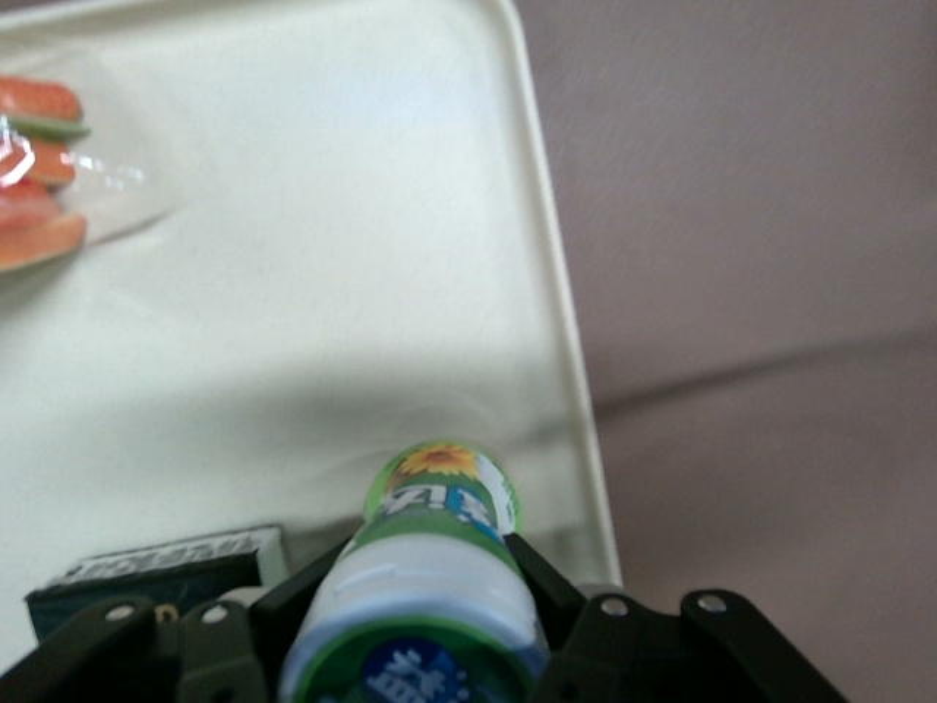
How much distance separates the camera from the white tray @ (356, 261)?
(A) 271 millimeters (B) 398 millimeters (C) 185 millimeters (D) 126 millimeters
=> C
